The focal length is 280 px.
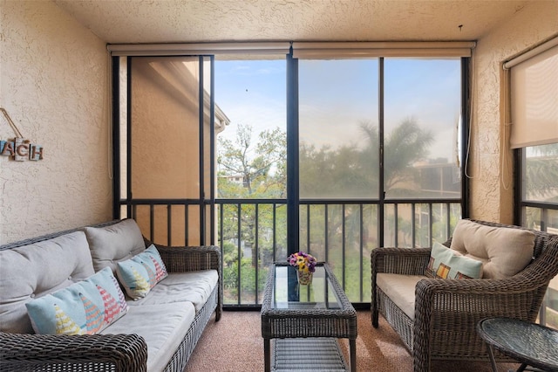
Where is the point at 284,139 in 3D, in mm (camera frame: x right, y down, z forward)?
(58, -479, 2896)

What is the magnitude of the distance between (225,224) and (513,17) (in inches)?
123

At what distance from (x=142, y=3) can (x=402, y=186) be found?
268cm

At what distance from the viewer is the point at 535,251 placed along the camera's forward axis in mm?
1751

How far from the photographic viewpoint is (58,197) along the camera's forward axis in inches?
81.4

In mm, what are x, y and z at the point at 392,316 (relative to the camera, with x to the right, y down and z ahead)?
(817, 936, 2025)

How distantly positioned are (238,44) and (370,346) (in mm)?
2777

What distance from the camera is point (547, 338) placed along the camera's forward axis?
4.43 feet

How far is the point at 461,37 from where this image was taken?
2.57 meters

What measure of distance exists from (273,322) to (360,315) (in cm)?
142

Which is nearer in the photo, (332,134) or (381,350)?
(381,350)

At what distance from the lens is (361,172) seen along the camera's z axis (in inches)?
109

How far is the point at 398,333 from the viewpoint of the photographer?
75.6 inches

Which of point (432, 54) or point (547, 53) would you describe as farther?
point (432, 54)

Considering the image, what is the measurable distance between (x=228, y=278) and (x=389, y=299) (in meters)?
1.68

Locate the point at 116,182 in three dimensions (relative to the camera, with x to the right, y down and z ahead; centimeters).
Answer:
(-158, -4, 274)

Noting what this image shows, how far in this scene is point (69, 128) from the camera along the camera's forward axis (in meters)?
2.18

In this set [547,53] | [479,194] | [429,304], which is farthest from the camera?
[479,194]

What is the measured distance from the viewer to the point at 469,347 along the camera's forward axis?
1.63m

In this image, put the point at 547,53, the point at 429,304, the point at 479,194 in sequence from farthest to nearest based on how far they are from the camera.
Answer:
the point at 479,194, the point at 547,53, the point at 429,304

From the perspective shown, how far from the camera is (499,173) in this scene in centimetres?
238

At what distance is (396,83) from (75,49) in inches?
111
